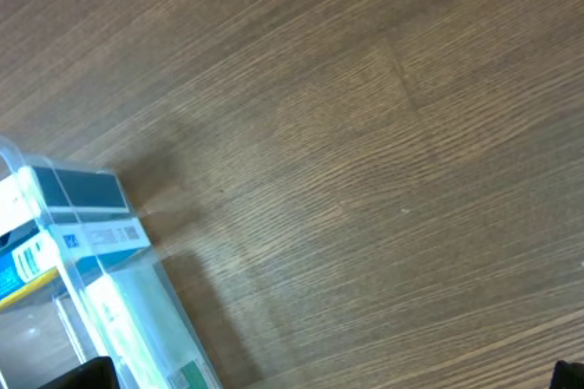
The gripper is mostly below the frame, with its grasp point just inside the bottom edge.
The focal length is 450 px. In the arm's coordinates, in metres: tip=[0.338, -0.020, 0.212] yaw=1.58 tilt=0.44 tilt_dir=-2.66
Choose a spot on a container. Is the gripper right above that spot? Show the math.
Container: pixel (15, 356)
Where the gripper would land: (415, 253)
Gap right in the picture ~ -0.355 m
Gap up in the picture ~ -0.105 m
Picture right, in the arm's axes = (cos(yaw), sin(yaw)) = (cos(1.58), sin(1.58)) = (-0.009, 1.000)
Picture up, in the arm's axes = (-sin(yaw), cos(yaw)) = (-1.000, -0.009)
Move = gap right * picture right + gap up * picture up = -0.355 * (-0.009, 1.000) + (-0.105) * (-1.000, -0.009) = (0.108, -0.354) m
Target = tip + move = (0.338, -0.020) + (0.108, -0.354) = (0.446, -0.374) m
Length of the move = sqrt(0.108**2 + (-0.354)**2) = 0.370 m
Lined up (within 0.02 m)? 0.370 >= 0.02, so no
